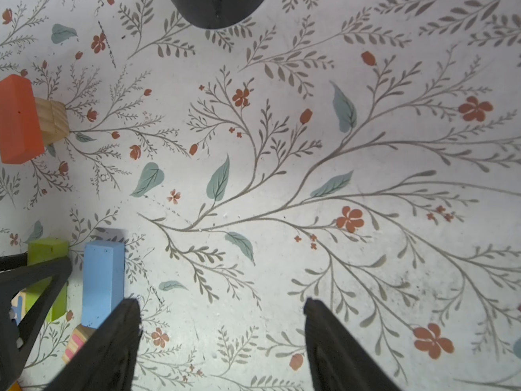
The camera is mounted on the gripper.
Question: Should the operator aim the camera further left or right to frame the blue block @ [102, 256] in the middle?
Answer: left

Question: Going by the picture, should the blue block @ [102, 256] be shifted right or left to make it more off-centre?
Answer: left

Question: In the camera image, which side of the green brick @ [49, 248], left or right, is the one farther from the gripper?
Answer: left

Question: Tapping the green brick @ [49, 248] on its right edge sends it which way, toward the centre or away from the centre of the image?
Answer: away from the centre

